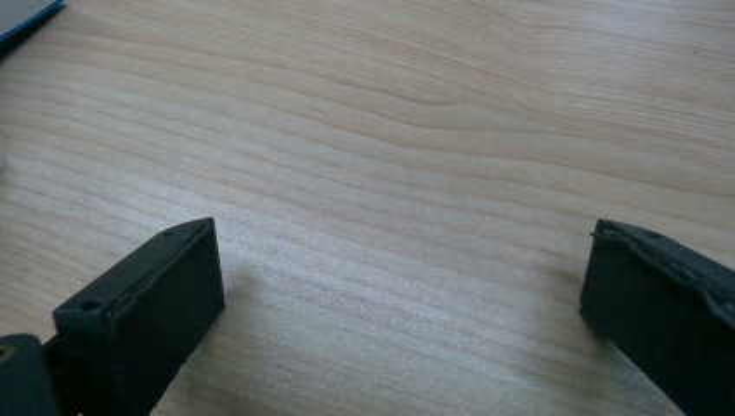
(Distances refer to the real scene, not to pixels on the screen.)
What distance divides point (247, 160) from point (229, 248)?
29 mm

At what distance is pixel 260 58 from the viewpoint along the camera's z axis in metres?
0.14

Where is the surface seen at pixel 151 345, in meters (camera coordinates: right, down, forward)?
(-0.036, 0.023, 0.063)

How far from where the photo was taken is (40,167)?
117 millimetres

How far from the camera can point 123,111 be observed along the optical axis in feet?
0.41

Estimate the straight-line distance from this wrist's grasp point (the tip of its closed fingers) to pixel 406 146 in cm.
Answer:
2.9

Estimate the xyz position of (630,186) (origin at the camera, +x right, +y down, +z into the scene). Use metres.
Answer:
(0.079, -0.007, 0.112)

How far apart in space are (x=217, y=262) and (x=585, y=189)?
0.10 meters

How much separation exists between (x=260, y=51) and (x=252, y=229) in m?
0.07

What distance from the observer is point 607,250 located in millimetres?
77

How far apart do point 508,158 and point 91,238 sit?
125 millimetres

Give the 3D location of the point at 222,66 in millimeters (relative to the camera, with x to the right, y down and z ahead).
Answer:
(-52, -51, 135)

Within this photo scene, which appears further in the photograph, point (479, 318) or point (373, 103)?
point (373, 103)

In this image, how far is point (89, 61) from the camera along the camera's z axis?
0.14m

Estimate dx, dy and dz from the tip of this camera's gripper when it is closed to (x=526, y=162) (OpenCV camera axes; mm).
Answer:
(40, -23, 3)

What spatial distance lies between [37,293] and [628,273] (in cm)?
14.1

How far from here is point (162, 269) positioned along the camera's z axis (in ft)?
0.22

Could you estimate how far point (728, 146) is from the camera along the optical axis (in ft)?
0.38

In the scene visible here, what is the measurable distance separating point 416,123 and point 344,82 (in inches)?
1.20

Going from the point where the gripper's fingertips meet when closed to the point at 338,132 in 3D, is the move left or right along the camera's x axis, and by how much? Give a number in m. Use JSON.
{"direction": "left", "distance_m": 0.018}

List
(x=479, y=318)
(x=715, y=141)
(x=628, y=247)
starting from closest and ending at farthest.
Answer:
1. (x=628, y=247)
2. (x=479, y=318)
3. (x=715, y=141)

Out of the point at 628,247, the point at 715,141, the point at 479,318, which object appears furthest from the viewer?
the point at 715,141

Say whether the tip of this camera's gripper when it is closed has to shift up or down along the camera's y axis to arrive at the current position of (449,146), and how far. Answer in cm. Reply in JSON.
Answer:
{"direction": "up", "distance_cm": 2.8}

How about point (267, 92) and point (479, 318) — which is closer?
point (479, 318)

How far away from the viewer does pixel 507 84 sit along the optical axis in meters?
0.13

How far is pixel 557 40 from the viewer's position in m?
0.14

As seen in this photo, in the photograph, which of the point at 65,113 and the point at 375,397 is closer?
the point at 375,397
